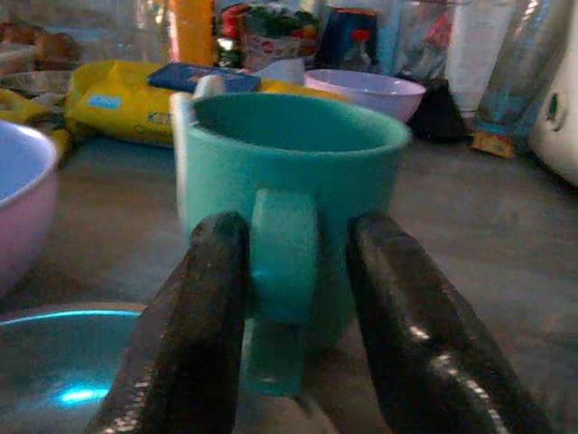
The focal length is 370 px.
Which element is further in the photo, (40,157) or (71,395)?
(40,157)

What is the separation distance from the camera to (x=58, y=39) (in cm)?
55.2

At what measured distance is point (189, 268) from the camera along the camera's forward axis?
74mm

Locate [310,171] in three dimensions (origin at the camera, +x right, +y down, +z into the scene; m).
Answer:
(0.006, -0.011, 0.100)

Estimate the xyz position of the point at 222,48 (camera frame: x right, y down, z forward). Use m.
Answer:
(-0.086, -0.211, 0.465)

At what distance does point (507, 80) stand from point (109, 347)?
500mm

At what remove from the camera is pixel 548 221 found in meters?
0.279

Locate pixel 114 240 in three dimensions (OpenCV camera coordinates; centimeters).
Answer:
(-10.0, 1.6, 20.5)

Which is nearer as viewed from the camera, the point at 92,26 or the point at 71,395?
the point at 71,395

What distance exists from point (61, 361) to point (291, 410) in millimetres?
78

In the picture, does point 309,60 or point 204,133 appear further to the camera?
point 309,60

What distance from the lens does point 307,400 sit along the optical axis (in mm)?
112

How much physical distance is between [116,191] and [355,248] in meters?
0.215

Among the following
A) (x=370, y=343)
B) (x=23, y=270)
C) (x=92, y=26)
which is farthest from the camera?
(x=92, y=26)

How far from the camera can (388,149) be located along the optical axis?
0.112 meters

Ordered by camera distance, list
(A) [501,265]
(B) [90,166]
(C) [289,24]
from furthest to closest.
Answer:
(C) [289,24], (B) [90,166], (A) [501,265]

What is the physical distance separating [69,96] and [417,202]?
0.298 meters

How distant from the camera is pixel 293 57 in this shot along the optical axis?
0.454 m

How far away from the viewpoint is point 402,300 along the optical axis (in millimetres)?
63

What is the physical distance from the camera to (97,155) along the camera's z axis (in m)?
0.303

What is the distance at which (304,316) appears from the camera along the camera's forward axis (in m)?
0.085

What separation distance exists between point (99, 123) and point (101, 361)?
0.234 meters

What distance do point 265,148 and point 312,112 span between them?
8.3 cm
